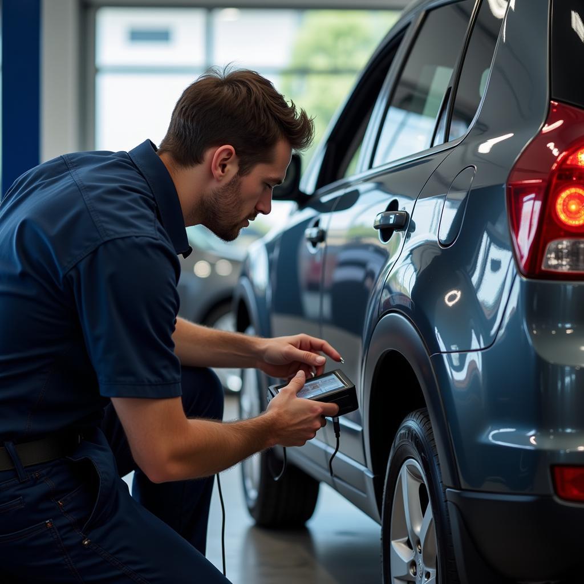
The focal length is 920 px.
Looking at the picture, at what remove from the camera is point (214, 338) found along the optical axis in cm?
247

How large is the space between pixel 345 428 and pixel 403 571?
513 millimetres

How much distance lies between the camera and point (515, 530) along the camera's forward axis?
1.52 m

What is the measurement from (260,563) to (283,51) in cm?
972

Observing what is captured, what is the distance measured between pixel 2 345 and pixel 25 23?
8096 mm

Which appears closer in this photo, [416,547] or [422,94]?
[416,547]

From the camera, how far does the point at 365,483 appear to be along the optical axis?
226 centimetres

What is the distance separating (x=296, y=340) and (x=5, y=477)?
2.96ft

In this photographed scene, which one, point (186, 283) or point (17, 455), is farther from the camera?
point (186, 283)

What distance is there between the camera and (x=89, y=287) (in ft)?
5.13

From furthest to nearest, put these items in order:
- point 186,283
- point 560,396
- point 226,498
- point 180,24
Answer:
point 180,24 → point 186,283 → point 226,498 → point 560,396

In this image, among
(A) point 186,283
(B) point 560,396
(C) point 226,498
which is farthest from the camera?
(A) point 186,283

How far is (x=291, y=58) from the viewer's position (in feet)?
39.1

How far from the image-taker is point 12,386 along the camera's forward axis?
1660mm

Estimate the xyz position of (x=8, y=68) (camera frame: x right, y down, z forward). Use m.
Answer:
(-2.78, -2.19, 9.03)

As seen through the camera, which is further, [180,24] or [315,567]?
[180,24]

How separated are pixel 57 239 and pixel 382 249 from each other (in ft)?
2.62

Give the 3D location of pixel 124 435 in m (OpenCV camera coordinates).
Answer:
(-0.40, 0.35, 2.22)

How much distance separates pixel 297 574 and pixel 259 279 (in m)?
1.07

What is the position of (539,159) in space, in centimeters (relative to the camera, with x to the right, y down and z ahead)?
(41, -22, 154)

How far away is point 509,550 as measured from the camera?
1.55 m

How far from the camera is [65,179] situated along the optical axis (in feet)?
5.71

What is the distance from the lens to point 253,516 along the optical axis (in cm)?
352
